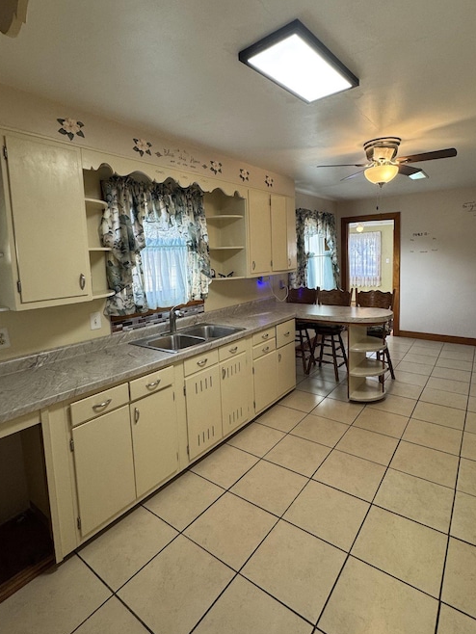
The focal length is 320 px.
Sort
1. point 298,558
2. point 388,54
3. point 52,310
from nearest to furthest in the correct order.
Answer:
1. point 388,54
2. point 298,558
3. point 52,310

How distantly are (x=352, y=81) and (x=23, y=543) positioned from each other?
10.1 ft

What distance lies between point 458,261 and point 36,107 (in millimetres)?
5573

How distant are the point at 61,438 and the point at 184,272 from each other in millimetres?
1709

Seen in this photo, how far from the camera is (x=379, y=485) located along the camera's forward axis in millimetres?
2231

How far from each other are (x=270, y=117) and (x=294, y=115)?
159 millimetres

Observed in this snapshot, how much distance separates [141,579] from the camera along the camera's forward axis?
173 cm

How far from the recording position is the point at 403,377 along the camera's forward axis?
3.98 metres

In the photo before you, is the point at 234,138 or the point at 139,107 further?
the point at 234,138

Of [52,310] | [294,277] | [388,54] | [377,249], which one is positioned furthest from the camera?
[377,249]

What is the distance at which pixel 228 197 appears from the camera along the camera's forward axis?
3.29 meters

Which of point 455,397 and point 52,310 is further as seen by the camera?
point 455,397

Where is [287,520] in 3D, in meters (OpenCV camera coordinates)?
(0.29, 1.17, 2.01)

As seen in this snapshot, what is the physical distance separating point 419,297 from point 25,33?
5.74 m

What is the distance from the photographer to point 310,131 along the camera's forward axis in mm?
2299

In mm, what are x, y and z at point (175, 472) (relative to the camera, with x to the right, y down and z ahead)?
(-420, 1045, 2349)

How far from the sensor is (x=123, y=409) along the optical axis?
1960mm

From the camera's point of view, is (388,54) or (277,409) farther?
(277,409)

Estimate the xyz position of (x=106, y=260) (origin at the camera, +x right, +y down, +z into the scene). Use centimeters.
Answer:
(-98, -44, 243)

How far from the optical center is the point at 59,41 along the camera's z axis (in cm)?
128

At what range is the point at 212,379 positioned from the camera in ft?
8.33

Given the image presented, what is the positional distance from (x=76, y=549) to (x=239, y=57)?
262 centimetres

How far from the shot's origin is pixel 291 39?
48.7 inches
